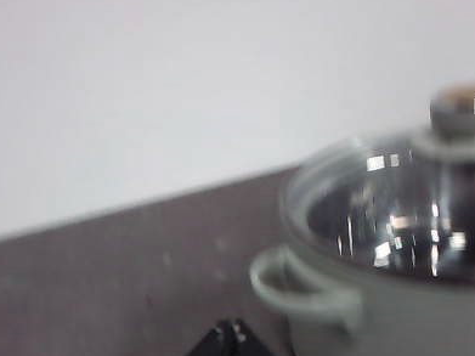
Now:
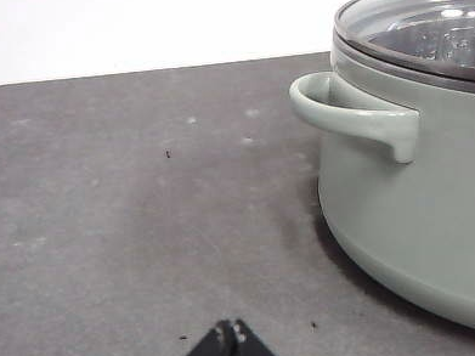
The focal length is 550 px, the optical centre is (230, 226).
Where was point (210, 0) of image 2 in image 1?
[170, 139]
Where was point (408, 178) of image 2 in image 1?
[362, 345]
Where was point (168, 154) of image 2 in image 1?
[149, 301]
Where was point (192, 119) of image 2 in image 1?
[167, 258]
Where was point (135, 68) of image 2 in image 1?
[108, 207]
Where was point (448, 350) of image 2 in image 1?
out of view
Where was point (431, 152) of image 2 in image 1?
[377, 326]
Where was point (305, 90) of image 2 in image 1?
[263, 272]
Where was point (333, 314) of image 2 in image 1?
out of view
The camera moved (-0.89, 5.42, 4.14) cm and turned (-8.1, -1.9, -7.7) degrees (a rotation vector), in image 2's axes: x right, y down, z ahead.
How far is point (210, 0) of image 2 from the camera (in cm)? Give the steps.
In image 1: (170, 139)
Lens distortion: small
Corrected for the turn = (170, 139) rotated by (8.1, 1.9, 7.7) degrees = (205, 51)
Shift in y = 51 - 0 = 51 px
Pixels from centre = 51 - 226 = -175 px
Depth = (focal length * move down - pixels from centre * move ahead) / shift = (550 * 5.42 - (-175) * 4.14) / 51 = (2981 - (-724.5)) / 51 = 3705.5 / 51 = 72.7 cm
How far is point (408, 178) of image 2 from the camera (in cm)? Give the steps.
In image 1: (362, 345)
Lens distortion: small
Corrected for the turn = (362, 345) rotated by (8.1, 1.9, 7.7) degrees = (366, 284)
Shift in y = 284 - 178 = 106 px
Pixels from centre = 284 - 226 = 58 px
Depth = (focal length * move down - pixels from centre * move ahead) / shift = (550 * 5.42 - 58 * 4.14) / 106 = (2981 - 240.12) / 106 = 2740.88 / 106 = 25.9 cm
